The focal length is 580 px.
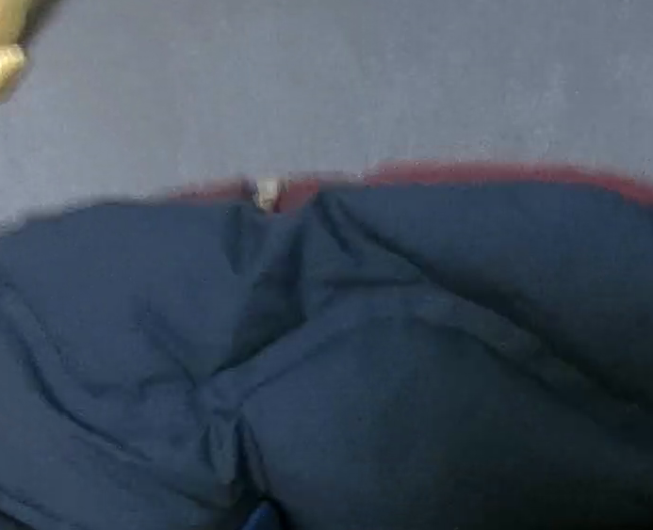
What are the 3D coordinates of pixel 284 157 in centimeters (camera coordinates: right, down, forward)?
(-1.8, -4.3, 23.0)

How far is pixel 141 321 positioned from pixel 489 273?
0.092m

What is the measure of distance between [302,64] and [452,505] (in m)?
0.222

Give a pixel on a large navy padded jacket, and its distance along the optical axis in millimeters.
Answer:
[469, 396], 113 millimeters

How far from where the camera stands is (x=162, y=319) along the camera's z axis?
0.491 feet

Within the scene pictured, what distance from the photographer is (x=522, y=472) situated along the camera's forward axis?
0.339 feet

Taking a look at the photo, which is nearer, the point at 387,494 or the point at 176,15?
the point at 387,494

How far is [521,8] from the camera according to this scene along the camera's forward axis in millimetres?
245

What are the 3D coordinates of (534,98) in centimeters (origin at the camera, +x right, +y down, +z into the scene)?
(7.6, -6.6, 20.5)

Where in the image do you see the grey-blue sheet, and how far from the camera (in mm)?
(563,39), 223 mm

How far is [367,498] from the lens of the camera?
11.1 centimetres

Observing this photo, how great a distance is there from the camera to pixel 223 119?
0.867 feet

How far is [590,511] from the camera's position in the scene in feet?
0.316

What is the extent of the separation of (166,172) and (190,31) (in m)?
0.136

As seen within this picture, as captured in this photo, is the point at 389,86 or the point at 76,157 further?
the point at 76,157

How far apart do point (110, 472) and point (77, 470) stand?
12 mm

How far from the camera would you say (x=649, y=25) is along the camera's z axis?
21.4cm

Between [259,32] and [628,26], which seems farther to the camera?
[259,32]

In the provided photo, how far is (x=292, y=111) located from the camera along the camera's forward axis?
0.248 m
